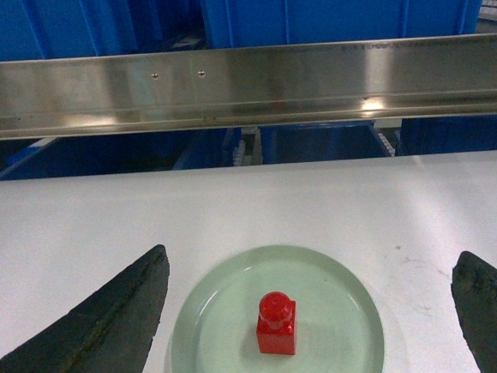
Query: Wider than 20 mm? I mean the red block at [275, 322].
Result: yes
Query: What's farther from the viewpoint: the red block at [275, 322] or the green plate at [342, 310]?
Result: green plate
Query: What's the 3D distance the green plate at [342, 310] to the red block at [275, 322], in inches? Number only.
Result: 3.3
